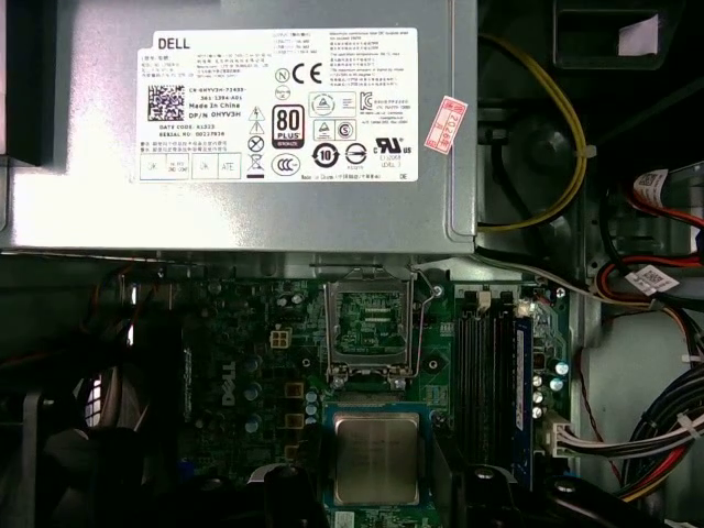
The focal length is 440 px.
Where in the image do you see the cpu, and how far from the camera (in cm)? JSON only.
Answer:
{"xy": [376, 457], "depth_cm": 14.9}

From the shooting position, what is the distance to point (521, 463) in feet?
0.760

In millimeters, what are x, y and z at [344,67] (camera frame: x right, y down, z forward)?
(-2, -55, 118)

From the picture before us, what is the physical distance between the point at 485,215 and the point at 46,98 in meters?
0.224

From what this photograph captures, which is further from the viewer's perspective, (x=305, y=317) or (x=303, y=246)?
(x=305, y=317)

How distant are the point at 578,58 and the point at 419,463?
0.134 m

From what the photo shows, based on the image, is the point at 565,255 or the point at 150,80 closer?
the point at 150,80

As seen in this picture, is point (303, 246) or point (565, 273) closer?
point (303, 246)

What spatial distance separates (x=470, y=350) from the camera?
0.828ft

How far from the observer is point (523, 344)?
23.3 centimetres

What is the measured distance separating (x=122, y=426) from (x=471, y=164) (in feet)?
0.550

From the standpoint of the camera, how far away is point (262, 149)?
11.8 cm

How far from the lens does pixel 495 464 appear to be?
251 mm

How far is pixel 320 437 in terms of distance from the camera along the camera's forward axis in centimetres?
14.1

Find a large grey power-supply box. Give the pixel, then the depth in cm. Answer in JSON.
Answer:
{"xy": [275, 121], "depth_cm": 11.9}

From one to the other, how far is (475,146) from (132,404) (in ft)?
0.559

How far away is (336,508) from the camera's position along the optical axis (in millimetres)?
152

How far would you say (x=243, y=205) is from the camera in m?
0.119

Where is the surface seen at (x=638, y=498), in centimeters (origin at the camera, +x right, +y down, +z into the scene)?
(13.5, 10.8, 20.3)
